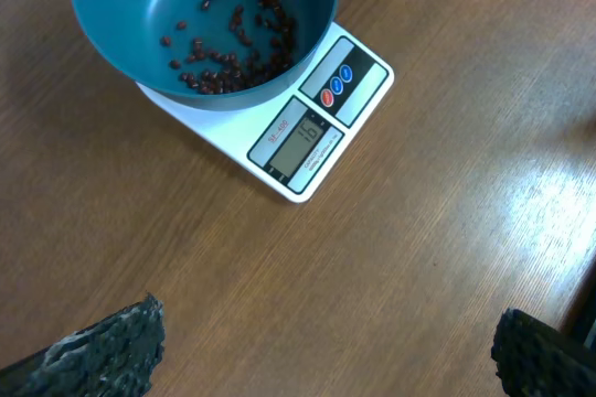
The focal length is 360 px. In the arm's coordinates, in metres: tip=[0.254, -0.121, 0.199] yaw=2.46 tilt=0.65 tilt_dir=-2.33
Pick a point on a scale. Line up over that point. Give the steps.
Scale: pixel (286, 137)
Spot straight below the gripper: (317, 286)
Error right in the picture ≈ -0.029 m
Error up in the picture ≈ 0.123 m
Picture right, in the arm's axes = (cos(yaw), sin(yaw)) = (cos(2.46), sin(2.46)) = (-0.777, 0.630)
Picture up, in the arm's axes = (-sin(yaw), cos(yaw)) = (-0.630, -0.777)
Move = error right × picture right + error up × picture up = -0.029 × (-0.777, 0.630) + 0.123 × (-0.630, -0.777) = (-0.055, -0.114) m
Target = tip + move = (0.254, -0.121) + (-0.055, -0.114) = (0.199, -0.235) m
Length of the move = √((-0.055)² + (-0.114)²) = 0.127 m
Lined up already (within 0.02 m)? 0.127 ≥ 0.02, so no
